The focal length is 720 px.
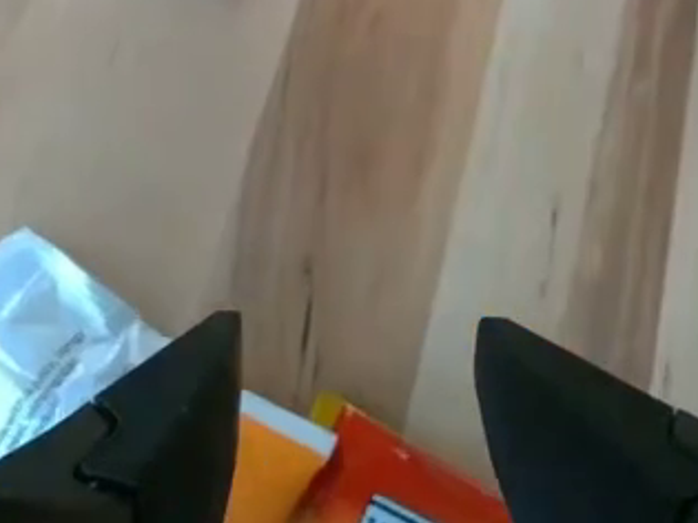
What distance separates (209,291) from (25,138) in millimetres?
50

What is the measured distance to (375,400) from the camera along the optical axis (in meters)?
0.14

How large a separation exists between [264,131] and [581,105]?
6.8 centimetres

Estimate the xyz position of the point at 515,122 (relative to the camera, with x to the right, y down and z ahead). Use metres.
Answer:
(0.035, -0.029, 0.152)

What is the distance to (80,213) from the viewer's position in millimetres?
139

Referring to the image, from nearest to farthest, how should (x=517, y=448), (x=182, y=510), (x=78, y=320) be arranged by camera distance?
(x=182, y=510) → (x=517, y=448) → (x=78, y=320)

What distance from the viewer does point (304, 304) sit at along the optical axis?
13.9 centimetres

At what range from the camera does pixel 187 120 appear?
0.480ft

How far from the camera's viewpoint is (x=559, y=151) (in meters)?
0.15

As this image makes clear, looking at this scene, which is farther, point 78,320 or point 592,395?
point 78,320

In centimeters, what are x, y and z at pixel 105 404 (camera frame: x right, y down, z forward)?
(-2.6, 1.5, 7.4)

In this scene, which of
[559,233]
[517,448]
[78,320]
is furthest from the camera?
[559,233]

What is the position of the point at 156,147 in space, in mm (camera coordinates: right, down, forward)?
(-40, -23, 144)

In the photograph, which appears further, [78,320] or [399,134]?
[399,134]

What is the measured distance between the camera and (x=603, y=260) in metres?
0.15

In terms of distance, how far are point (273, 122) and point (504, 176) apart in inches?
1.92

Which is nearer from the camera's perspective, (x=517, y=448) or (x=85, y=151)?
(x=517, y=448)

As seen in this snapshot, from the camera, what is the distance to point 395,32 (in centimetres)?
15.5

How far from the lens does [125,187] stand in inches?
5.57

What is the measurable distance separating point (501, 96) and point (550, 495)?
3.65 inches

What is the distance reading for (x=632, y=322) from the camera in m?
0.14

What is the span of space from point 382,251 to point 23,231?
6.8 centimetres
